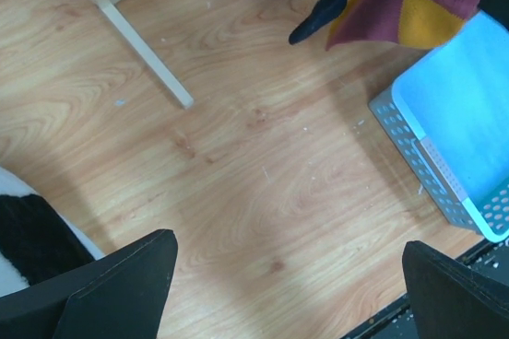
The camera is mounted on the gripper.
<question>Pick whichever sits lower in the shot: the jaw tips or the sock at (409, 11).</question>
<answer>the jaw tips</answer>
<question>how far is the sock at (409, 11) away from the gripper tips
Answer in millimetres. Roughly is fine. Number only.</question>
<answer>239</answer>
